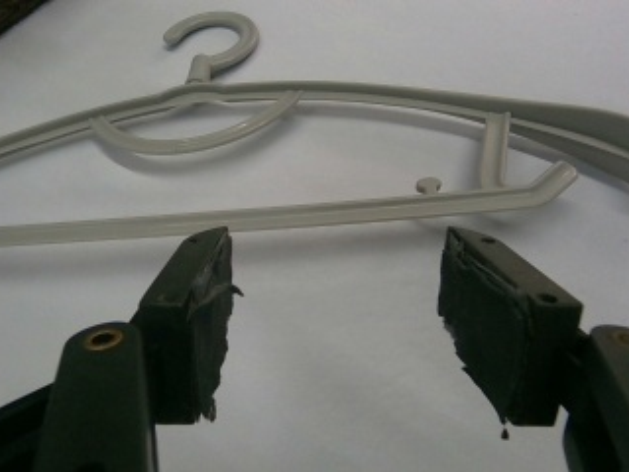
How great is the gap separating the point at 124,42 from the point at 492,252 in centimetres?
29.5

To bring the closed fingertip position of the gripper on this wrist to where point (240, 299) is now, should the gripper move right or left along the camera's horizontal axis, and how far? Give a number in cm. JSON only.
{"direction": "left", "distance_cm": 3.7}

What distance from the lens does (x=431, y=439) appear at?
0.495 ft

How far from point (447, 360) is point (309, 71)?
17.9 centimetres

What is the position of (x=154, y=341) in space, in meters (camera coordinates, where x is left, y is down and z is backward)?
(0.027, 0.017, -0.070)

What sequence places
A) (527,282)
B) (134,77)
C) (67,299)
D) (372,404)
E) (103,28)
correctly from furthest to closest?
(103,28)
(134,77)
(67,299)
(372,404)
(527,282)

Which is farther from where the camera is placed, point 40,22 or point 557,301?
point 40,22

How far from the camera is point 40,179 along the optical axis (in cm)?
23.4

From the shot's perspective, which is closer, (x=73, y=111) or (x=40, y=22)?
(x=73, y=111)

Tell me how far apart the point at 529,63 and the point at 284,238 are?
169mm

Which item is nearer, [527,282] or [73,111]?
[527,282]

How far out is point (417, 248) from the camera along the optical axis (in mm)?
189

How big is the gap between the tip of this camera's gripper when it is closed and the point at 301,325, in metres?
0.072

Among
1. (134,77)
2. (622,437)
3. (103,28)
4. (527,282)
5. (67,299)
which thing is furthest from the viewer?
(103,28)

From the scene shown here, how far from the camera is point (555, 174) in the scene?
18.1 centimetres

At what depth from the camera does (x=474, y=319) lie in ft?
0.291

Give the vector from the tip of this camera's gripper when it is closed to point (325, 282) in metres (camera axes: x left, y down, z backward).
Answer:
(0.000, 0.014, -0.073)

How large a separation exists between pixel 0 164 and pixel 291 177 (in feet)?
0.577

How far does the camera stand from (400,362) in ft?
0.542

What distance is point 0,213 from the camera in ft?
0.737

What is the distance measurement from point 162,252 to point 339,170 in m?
0.095

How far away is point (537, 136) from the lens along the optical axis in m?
0.206

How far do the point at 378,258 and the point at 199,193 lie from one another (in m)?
0.097

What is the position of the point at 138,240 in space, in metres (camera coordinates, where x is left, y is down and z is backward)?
(0.087, 0.002, -0.207)

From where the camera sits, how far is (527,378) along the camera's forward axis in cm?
7.4

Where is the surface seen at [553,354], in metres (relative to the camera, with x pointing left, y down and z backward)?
(-0.040, 0.020, -0.072)

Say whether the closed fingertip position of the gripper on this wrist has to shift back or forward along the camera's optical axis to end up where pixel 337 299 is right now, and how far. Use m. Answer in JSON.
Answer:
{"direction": "forward", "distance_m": 0.068}
